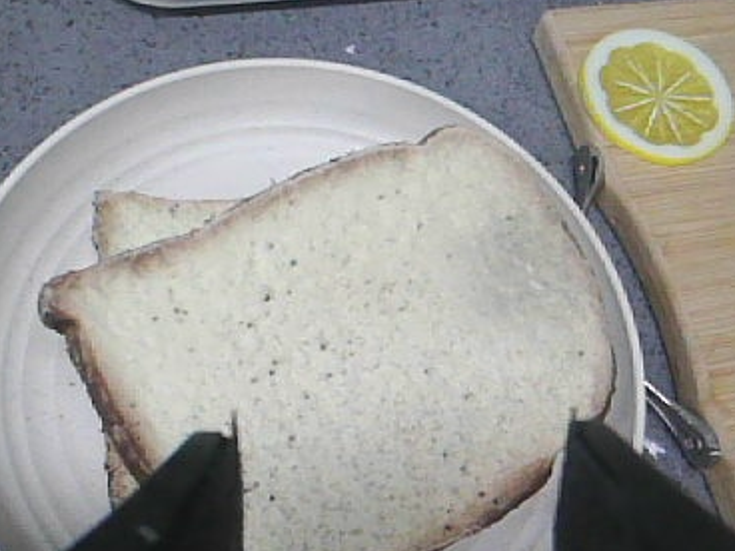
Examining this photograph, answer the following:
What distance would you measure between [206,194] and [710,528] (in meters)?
0.25

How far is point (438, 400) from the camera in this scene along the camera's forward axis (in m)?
0.25

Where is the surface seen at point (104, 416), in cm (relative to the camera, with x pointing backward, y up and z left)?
(-24.5, -3.5, 6.5)

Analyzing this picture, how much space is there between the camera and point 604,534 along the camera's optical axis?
100 millimetres

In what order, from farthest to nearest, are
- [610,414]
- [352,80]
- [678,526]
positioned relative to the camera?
[352,80] → [610,414] → [678,526]

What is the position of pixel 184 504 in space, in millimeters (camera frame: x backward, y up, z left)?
(-97, -22, 18)

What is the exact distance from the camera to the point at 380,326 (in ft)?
0.84

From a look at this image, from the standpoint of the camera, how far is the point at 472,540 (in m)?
0.28

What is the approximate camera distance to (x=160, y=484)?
3.99 inches

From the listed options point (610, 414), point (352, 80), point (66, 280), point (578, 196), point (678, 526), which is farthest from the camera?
point (578, 196)

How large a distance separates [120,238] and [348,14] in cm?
13.6

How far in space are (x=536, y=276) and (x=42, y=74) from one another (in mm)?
180

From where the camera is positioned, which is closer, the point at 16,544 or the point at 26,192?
the point at 16,544

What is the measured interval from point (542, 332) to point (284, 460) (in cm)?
7.8

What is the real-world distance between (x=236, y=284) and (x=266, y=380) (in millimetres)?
25

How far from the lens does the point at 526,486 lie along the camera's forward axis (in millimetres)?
247

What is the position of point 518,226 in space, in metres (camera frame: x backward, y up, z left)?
(-0.275, 0.014, -0.043)

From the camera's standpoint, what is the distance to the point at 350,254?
259 mm

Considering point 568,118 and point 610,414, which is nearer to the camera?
point 610,414

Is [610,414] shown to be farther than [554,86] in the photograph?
No

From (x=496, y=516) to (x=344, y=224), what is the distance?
0.08m

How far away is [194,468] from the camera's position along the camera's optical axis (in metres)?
0.10

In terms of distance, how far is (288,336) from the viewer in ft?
0.82
